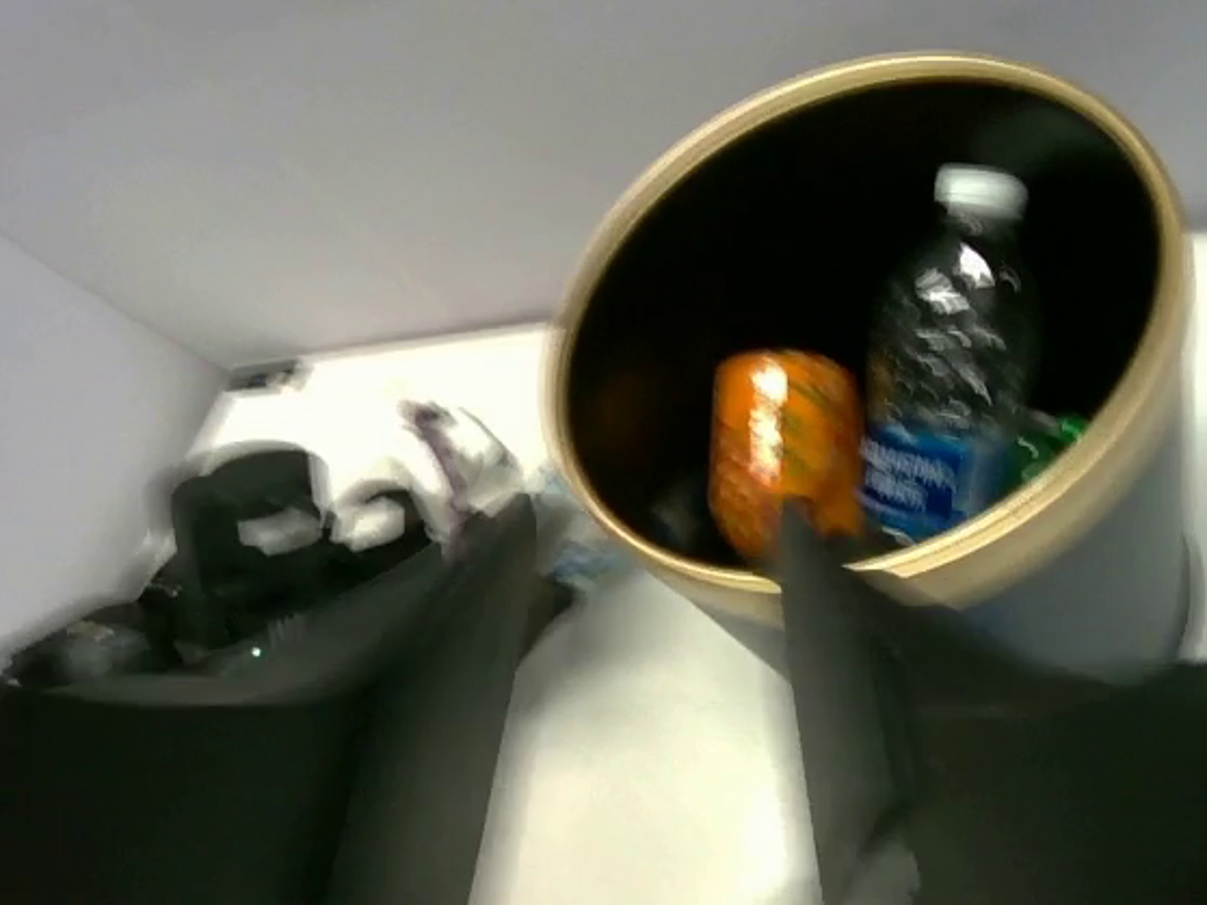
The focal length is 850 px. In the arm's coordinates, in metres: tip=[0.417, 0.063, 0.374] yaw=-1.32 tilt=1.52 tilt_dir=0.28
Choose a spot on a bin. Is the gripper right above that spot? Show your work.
Bin: pixel (758, 239)
Spot straight below the gripper: (994, 845)
Gap right in the picture ≈ -0.028 m
Gap up in the picture ≈ 0.226 m
Picture right, in the arm's axes = (cos(yaw), sin(yaw)) = (cos(-1.32), sin(-1.32)) = (0.248, -0.969)
Picture up, in the arm's axes = (-sin(yaw), cos(yaw)) = (0.969, 0.248)
Move = gap right · picture right + gap up · picture up = -0.028 · (0.248, -0.969) + 0.226 · (0.969, 0.248) = (0.212, 0.083) m
Goal = tip + move = (0.417, 0.063) + (0.212, 0.083) = (0.629, 0.146) m
Length of the move = √(0.212² + 0.083²) = 0.228 m
Lined up (within 0.02 m)? 0.228 ≥ 0.02, so no
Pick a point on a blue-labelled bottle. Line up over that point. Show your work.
Blue-labelled bottle: pixel (955, 340)
Spot straight below the gripper: (994, 845)
Gap right in the picture ≈ 0.046 m, ignoring height (the point only appears left of the landing spot because of the viewpoint)
Gap up in the picture ≈ 0.154 m
Picture right, in the arm's axes = (cos(yaw), sin(yaw)) = (cos(-1.32), sin(-1.32)) = (0.248, -0.969)
Picture up, in the arm's axes = (-sin(yaw), cos(yaw)) = (0.969, 0.248)
Move = gap right · picture right + gap up · picture up = 0.046 · (0.248, -0.969) + 0.154 · (0.969, 0.248) = (0.161, -0.006) m
Goal = tip + move = (0.417, 0.063) + (0.161, -0.006) = (0.578, 0.057) m
Length of the move = √(0.161² + (-0.006)²) = 0.161 m
Already lined up (within 0.02 m)? 0.161 ≥ 0.02, so no
